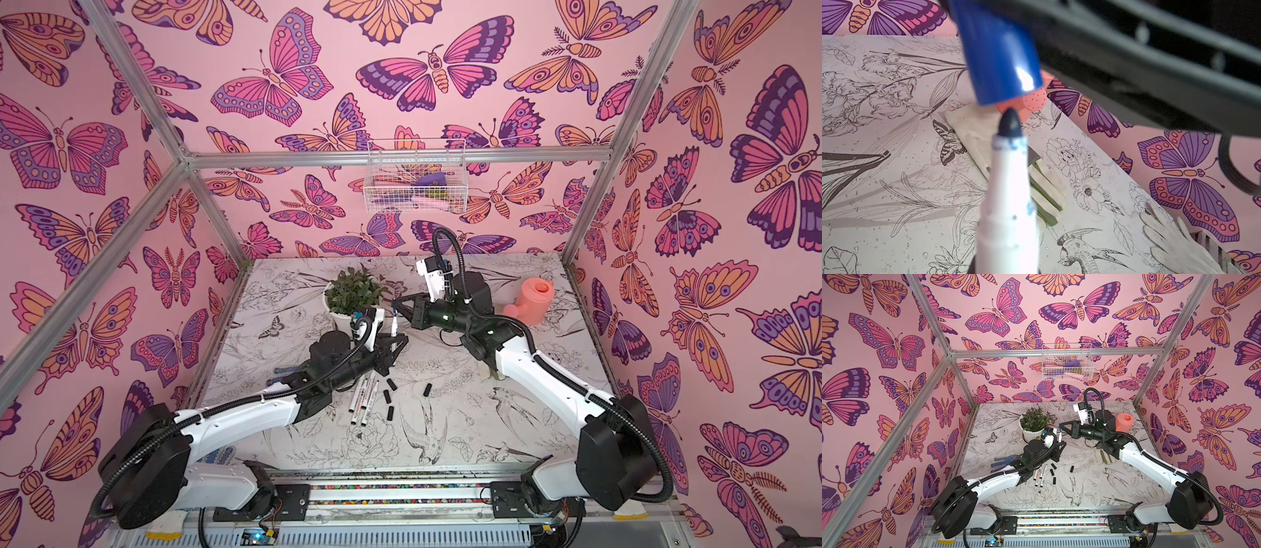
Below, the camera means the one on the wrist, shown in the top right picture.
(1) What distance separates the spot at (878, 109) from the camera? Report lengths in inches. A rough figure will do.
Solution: 14 in.
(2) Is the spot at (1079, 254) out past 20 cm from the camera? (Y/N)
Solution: Y
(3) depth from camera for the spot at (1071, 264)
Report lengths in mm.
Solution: The camera is 379 mm from the spot at (1071, 264).
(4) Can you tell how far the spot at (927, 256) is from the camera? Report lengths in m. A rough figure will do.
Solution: I'd estimate 0.27 m.
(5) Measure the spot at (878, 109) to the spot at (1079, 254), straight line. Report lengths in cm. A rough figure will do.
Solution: Best guess: 38 cm.
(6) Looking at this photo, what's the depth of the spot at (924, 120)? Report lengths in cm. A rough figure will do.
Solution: I'd say 40 cm.
